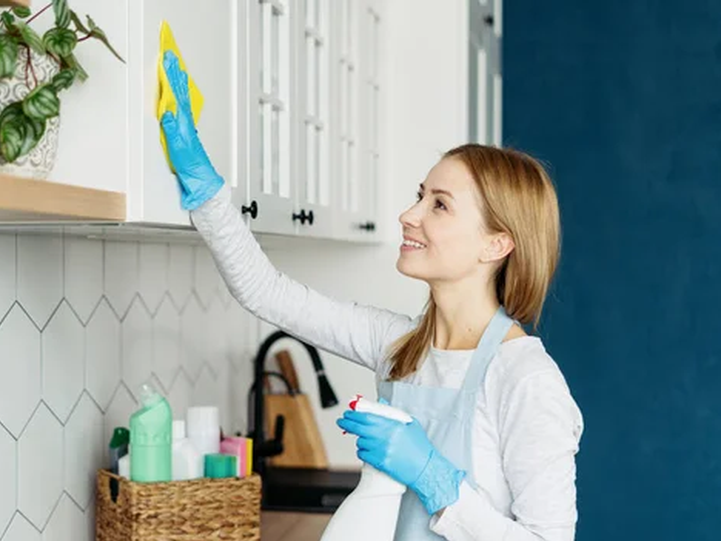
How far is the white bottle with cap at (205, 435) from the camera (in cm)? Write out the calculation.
Edge pixels: (198, 406), (201, 458)
Physical size ≈ 10.2 cm
Size in the image = sqrt((201 - 198)^2 + (458 - 406)^2) = 52 px
Focal length ≈ 1200 px
Distance from the camera = focal length * physical size / size in the image = 1200 * 10.2 / 52 = 235.4 cm
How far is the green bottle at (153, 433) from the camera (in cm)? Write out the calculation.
Edge pixels: (150, 386), (150, 482)
Physical size ≈ 17.1 cm
Size in the image = 482 - 386 = 96 px
Distance from the camera = focal length * physical size / size in the image = 1200 * 17.1 / 96 = 213.8 cm
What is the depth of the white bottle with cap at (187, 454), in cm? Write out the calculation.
Edge pixels: (183, 419), (182, 480)
Physical size ≈ 11.3 cm
Size in the image = sqrt((183 - 182)^2 + (480 - 419)^2) = 61 px
Distance from the camera = focal length * physical size / size in the image = 1200 * 11.3 / 61 = 222.3 cm
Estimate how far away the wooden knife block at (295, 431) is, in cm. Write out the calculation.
Edge pixels: (298, 393), (298, 467)
Physical size ≈ 20.1 cm
Size in the image = 467 - 393 = 74 px
Distance from the camera = focal length * physical size / size in the image = 1200 * 20.1 / 74 = 325.9 cm
